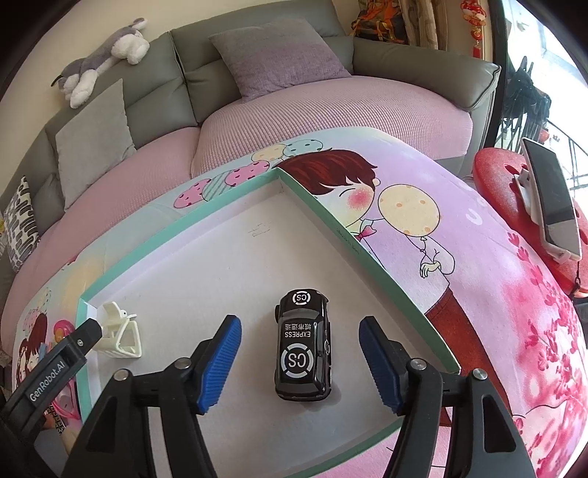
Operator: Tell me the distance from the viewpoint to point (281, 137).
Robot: 0.375 m
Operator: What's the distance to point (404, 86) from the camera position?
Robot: 0.485 m
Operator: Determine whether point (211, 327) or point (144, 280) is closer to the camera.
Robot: point (211, 327)
